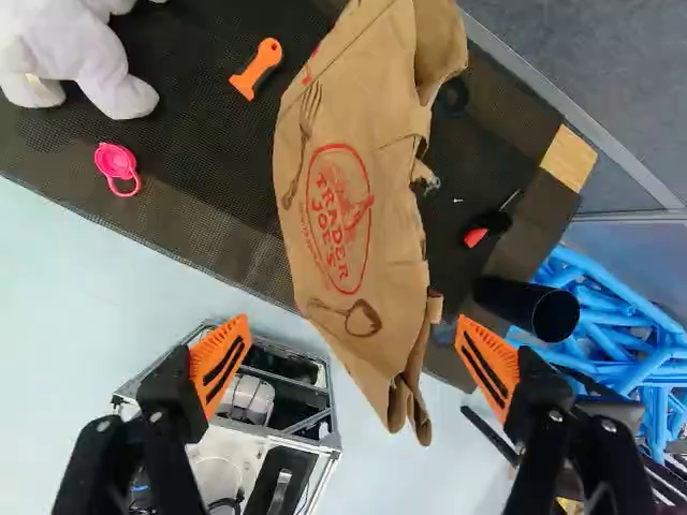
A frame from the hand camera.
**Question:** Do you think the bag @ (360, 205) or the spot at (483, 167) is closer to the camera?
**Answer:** the bag @ (360, 205)

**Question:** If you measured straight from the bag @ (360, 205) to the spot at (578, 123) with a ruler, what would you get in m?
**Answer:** 0.59 m

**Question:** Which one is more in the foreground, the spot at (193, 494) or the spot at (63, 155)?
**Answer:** the spot at (193, 494)

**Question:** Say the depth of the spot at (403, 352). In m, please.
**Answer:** 0.21 m

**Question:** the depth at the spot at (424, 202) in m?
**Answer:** 0.51 m

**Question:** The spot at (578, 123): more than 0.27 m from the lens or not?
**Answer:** yes

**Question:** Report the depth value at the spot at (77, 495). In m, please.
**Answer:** 0.08 m

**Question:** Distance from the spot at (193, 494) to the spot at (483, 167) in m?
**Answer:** 0.60 m

